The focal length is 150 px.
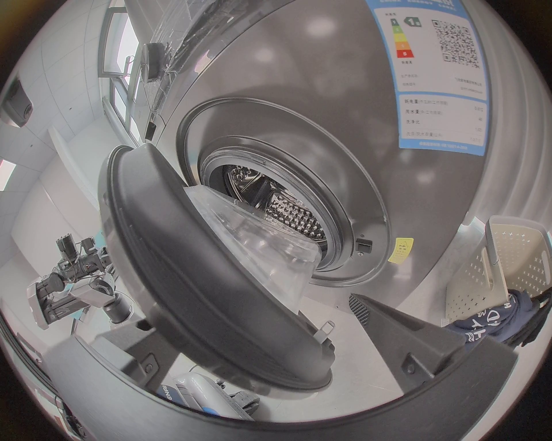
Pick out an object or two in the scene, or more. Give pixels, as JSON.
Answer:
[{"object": "cream laundry basket", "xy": [518, 252]}, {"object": "door", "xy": [172, 259]}]

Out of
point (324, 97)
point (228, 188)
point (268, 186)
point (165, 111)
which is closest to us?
point (324, 97)

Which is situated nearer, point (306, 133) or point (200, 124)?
point (306, 133)

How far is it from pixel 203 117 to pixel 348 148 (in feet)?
0.57

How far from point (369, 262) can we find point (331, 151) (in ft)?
0.56

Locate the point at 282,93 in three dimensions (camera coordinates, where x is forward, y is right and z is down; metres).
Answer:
(0.094, 0.005, -0.098)

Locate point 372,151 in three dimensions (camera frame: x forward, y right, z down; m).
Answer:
(0.093, 0.071, -0.051)

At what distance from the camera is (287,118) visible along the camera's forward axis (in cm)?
11.2

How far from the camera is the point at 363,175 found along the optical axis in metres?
0.11

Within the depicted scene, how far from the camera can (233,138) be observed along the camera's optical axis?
0.17 m

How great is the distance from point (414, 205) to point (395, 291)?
0.20 meters

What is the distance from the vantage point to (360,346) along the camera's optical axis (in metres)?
0.38

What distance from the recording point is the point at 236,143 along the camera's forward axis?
0.17m

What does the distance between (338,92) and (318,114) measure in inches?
0.89

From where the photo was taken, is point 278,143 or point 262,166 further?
point 262,166

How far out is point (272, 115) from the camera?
0.381 feet

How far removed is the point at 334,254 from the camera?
233 mm

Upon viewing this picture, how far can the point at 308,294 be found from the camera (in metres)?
0.53
